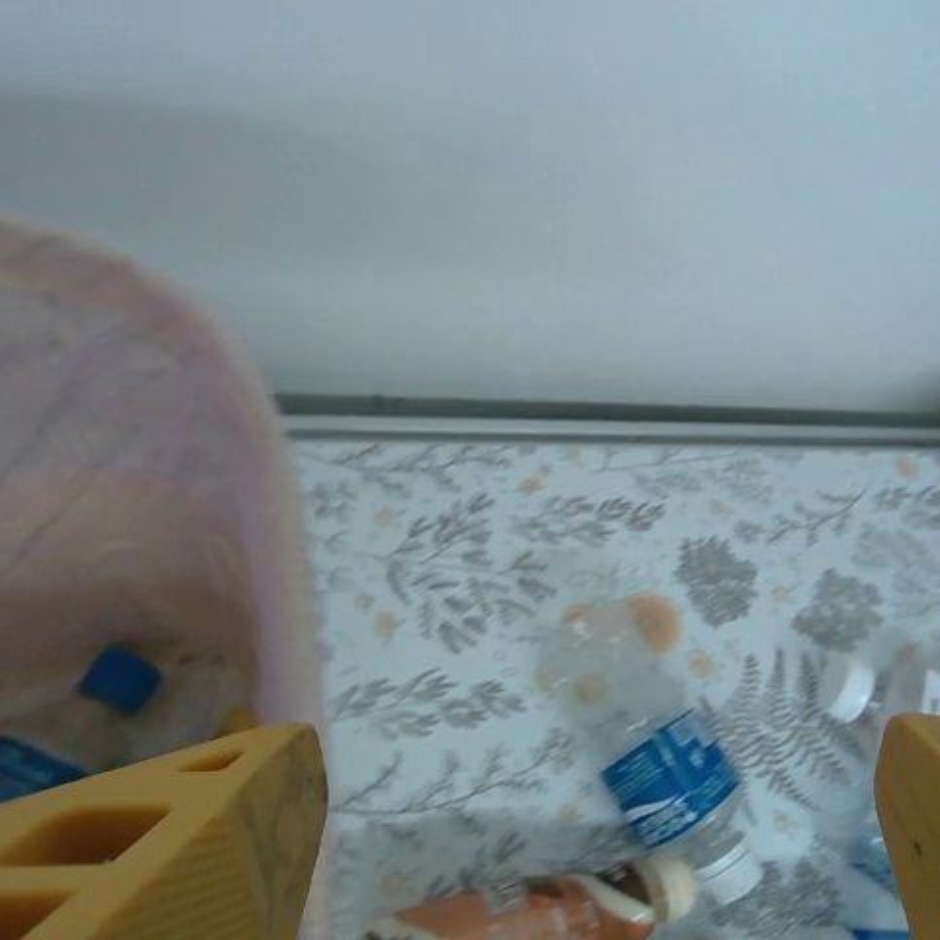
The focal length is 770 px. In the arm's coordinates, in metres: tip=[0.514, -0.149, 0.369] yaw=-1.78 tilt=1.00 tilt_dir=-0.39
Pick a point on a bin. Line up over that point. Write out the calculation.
Bin: at (134, 514)
Where the gripper would land: (422, 880)
Error right in the image ≈ -0.132 m
Error up in the image ≈ 0.119 m
Image right, in the arm's axes = (cos(yaw), sin(yaw)) = (cos(-1.78), sin(-1.78)) = (-0.208, -0.978)
Image up, in the arm's axes = (-sin(yaw), cos(yaw)) = (0.978, -0.208)
Move = error right · image right + error up · image up = -0.132 · (-0.208, -0.978) + 0.119 · (0.978, -0.208) = (0.144, 0.104) m
Goal = tip + move = (0.514, -0.149) + (0.144, 0.104) = (0.658, -0.045) m
Length of the move = √(0.144² + 0.104²) = 0.178 m
Lined up to begin with (within 0.02 m)? 0.178 ≥ 0.02, so no
